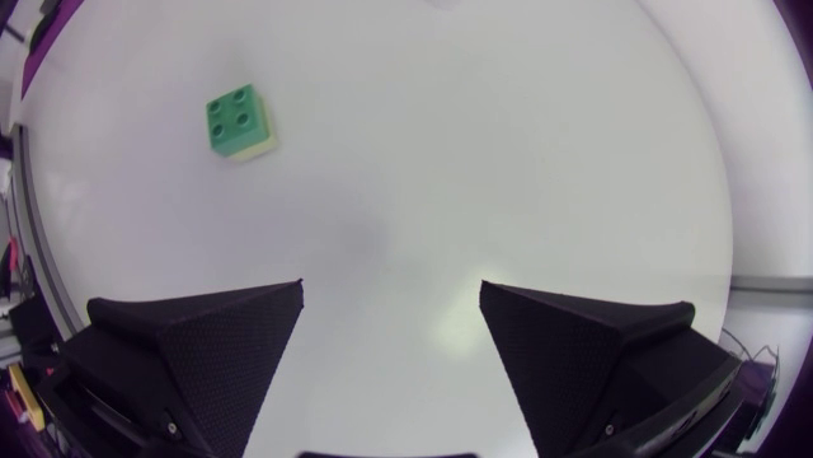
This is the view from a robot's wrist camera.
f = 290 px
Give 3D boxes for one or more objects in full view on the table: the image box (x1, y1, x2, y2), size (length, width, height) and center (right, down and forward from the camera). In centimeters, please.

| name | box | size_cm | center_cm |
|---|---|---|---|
| green toy block | [207, 84, 277, 160] | [3.7, 3.5, 4.7] | [-9.7, -6.0, 15.1] |

